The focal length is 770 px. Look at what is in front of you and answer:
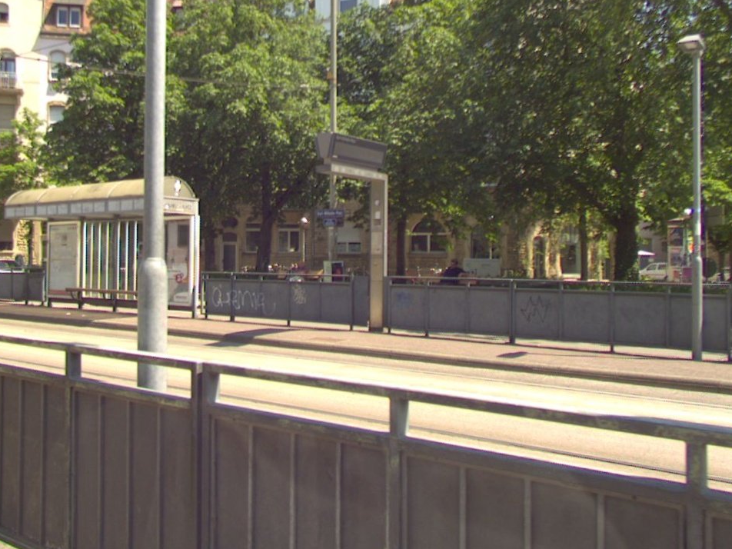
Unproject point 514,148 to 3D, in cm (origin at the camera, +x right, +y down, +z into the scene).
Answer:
(364, -311, 2008)

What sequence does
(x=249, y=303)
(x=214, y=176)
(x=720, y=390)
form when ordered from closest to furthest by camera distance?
(x=720, y=390) → (x=249, y=303) → (x=214, y=176)

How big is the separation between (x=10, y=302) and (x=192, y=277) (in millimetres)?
6917

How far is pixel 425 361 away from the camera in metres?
10.8

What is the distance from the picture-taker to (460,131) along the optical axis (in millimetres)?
21714

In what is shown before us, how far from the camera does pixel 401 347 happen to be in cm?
1152

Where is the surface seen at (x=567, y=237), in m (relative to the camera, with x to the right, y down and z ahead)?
(10.82, -1.99, 44.57)

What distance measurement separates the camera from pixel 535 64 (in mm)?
23244

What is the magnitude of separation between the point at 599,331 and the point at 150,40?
389 inches

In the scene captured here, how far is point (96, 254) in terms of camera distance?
17366 millimetres

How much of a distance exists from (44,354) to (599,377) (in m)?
7.67

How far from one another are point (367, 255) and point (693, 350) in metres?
35.5

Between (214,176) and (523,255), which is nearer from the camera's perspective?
(214,176)

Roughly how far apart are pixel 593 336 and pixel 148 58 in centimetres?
987

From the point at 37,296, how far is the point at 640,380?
48.4 feet

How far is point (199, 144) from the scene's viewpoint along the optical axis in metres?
29.6

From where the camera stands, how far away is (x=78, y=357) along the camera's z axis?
10.7 m

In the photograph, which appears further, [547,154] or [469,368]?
[547,154]

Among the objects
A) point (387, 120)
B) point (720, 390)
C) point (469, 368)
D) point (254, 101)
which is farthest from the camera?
point (254, 101)

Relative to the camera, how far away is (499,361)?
34.0 ft

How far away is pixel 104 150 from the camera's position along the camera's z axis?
1339 inches

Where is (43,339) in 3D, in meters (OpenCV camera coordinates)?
(-5.76, 1.15, 13.09)

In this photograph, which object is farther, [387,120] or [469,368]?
[387,120]
